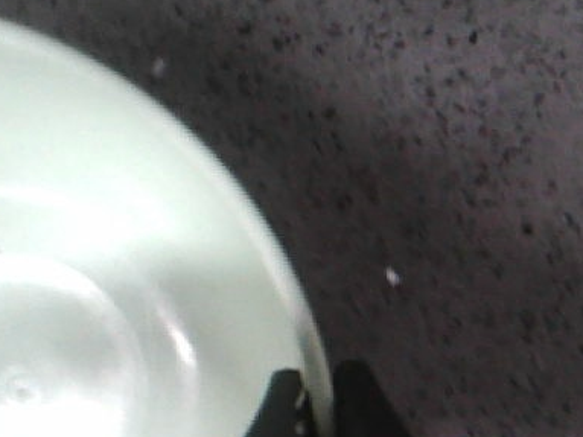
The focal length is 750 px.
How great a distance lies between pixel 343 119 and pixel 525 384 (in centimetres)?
6.9

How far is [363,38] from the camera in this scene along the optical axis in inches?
6.28

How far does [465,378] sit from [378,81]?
0.07 m

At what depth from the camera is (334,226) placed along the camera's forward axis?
0.16 metres

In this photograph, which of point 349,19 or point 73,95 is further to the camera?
point 349,19

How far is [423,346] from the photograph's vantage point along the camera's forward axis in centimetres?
16.1

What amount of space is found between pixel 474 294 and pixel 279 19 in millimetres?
72

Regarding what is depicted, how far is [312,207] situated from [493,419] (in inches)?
2.37

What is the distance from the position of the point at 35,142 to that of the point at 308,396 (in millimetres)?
67

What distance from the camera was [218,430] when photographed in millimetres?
148

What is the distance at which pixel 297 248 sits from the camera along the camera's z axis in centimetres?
16.1

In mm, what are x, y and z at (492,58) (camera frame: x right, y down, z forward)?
(43, -34, 159)

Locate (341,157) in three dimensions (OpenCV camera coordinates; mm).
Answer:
(11, -13, 160)

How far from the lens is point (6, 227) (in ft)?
0.48

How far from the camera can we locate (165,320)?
14.8 centimetres

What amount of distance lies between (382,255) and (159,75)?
0.201 ft

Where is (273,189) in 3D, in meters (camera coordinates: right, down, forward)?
(-0.004, -0.006, 0.161)

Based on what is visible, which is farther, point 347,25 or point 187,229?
point 347,25

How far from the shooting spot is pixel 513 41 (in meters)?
0.16

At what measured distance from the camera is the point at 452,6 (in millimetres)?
159

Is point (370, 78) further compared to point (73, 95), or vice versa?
point (370, 78)
